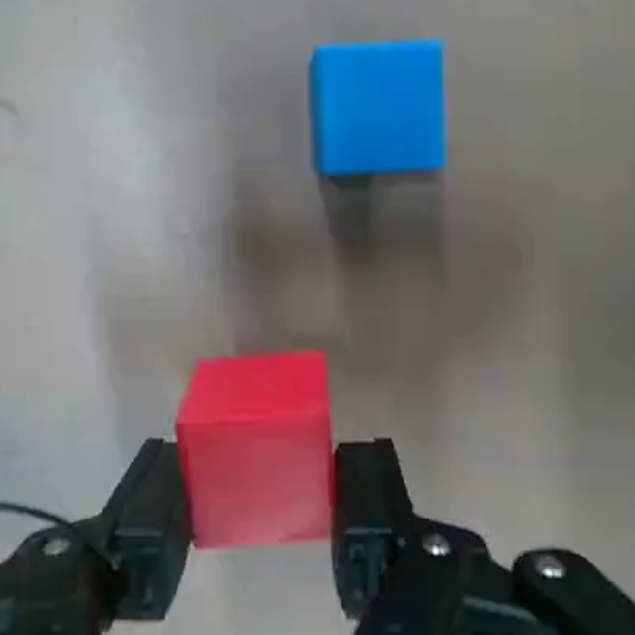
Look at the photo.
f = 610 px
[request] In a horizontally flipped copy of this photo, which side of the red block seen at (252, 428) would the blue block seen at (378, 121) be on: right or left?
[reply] left
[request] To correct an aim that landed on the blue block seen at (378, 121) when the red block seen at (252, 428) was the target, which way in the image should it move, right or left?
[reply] left
